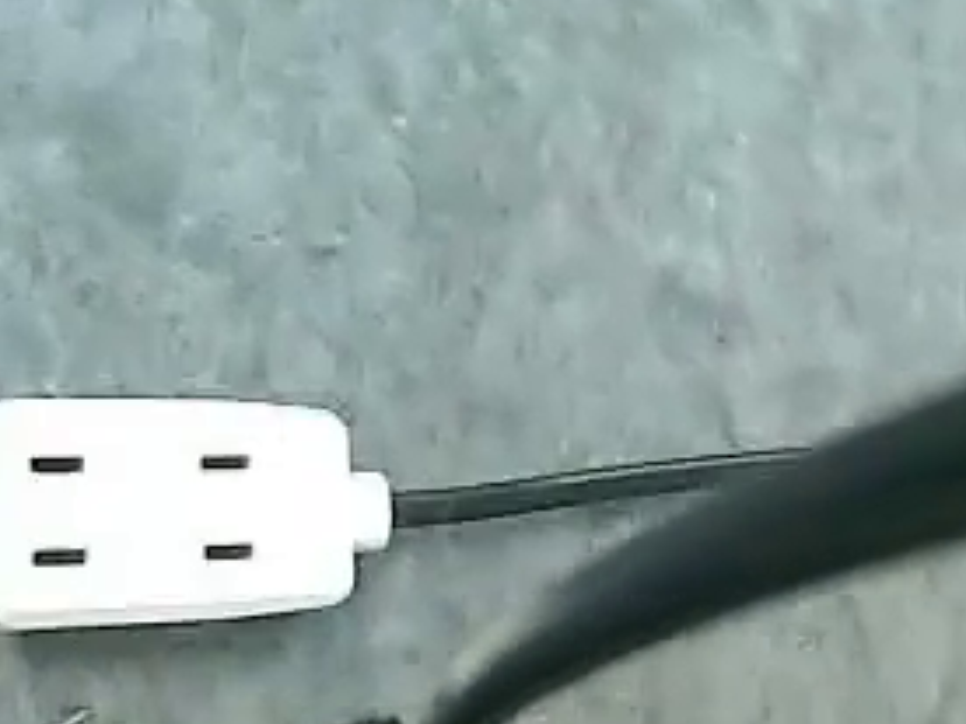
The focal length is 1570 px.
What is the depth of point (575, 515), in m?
0.26
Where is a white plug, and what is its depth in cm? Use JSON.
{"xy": [180, 508], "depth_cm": 21.1}
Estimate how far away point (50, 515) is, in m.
0.20
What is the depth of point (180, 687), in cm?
22.7
